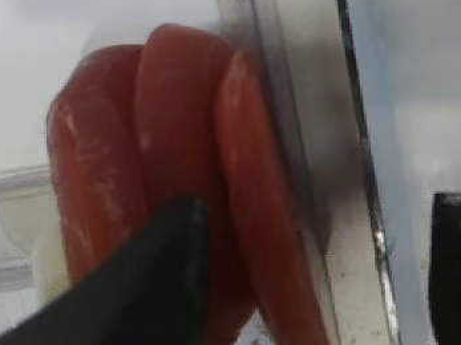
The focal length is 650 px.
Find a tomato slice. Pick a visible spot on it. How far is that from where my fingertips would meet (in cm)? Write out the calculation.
Where the fingertips would meet: at (320, 240), depth ≈ 12.1 cm
Tomato slice: at (262, 201), depth ≈ 13.6 cm
Ahead = object depth - fingertip depth = 13.6 - 12.1 = 1.5 cm
Right of the fingertips ≈ -1.2 cm
Down from the fingertips ≈ -0.5 cm
Straight-line distance = √(ahead² + right² + down²) = √(1.5² + (-1.2)² + (-0.5)²) = 2.0 cm
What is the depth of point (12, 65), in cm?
19.2
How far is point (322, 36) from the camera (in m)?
0.18
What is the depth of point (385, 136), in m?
0.19
